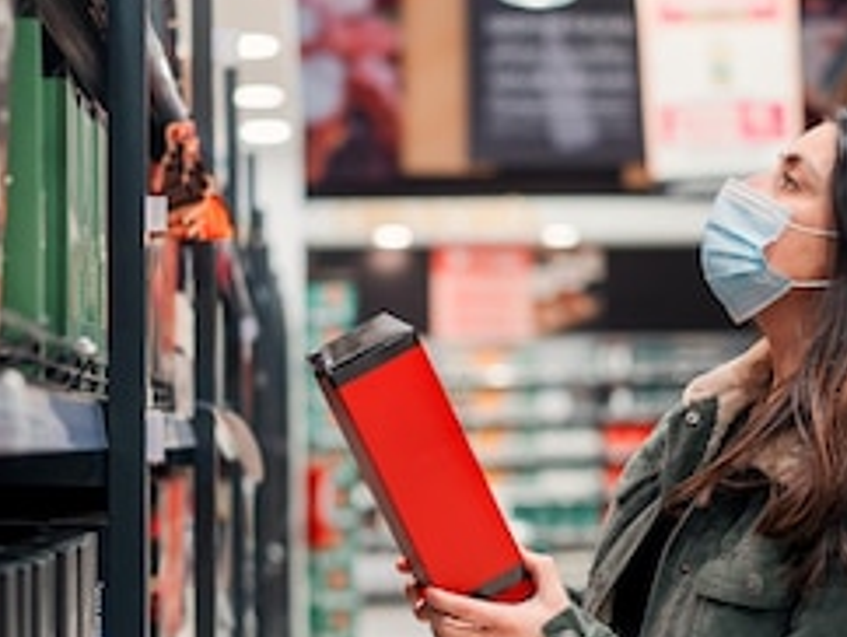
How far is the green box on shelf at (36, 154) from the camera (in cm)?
181.7
